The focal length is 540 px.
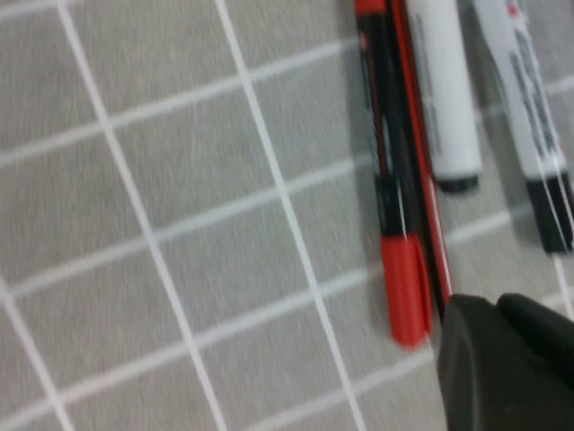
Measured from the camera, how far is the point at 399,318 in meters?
0.199

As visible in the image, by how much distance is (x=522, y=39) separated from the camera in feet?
0.626

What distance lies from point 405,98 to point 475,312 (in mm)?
106

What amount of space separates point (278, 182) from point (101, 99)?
2.52 inches

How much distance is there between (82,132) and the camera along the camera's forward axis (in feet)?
0.578

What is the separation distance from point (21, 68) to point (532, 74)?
17.1 cm

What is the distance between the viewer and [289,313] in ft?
0.640

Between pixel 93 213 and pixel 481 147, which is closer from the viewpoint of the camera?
pixel 93 213

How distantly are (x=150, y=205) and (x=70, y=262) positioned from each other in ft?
0.103

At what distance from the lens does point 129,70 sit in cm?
17.7

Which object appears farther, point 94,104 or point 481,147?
point 481,147

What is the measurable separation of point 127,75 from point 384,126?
0.088 metres

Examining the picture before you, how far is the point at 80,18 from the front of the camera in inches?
6.82

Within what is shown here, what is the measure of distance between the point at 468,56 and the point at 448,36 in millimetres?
21

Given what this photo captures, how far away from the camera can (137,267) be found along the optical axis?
0.600 ft

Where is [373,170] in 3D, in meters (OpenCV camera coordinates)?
(0.033, -0.019, 0.197)

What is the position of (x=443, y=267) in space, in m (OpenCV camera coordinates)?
(0.061, 0.017, 0.204)

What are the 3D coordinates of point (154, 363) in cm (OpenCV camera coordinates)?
(-4.3, 4.8, 18.7)

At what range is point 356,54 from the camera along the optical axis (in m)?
0.192

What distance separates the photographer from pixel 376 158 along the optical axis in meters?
0.195
